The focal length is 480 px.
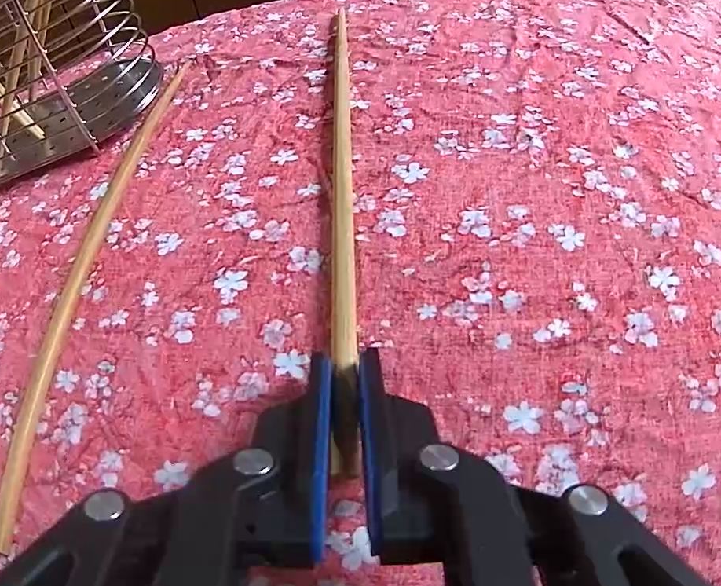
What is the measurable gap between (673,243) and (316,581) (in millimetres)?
148

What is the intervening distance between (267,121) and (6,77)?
0.452 ft

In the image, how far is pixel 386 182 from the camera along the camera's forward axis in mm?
170

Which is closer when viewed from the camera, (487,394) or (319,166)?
(487,394)

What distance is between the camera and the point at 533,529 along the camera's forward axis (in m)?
0.07

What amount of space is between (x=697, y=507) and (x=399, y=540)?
8.7 cm

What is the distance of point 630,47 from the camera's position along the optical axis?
215 mm

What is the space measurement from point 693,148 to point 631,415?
128 mm

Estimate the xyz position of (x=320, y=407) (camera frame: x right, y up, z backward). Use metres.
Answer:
(-0.008, -0.022, -0.092)

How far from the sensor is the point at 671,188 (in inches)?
6.02

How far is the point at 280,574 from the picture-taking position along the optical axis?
0.10 meters

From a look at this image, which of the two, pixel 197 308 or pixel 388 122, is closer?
pixel 197 308

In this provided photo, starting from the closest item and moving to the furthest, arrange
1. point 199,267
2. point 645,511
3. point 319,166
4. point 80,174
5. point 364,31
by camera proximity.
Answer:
point 645,511 < point 199,267 < point 319,166 < point 80,174 < point 364,31

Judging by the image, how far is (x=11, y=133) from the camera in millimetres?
195

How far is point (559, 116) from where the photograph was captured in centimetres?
18.3

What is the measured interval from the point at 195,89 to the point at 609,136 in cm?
20.4

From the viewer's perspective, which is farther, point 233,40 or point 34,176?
point 233,40

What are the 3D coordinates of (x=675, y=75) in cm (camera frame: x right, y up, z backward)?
(17.0, 11.1, -19.8)

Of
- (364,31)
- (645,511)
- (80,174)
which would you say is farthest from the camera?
(364,31)

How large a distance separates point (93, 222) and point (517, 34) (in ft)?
0.77

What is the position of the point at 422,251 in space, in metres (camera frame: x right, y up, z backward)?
(0.019, 0.013, -0.151)

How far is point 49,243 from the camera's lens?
0.18 metres

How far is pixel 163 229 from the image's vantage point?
0.562ft
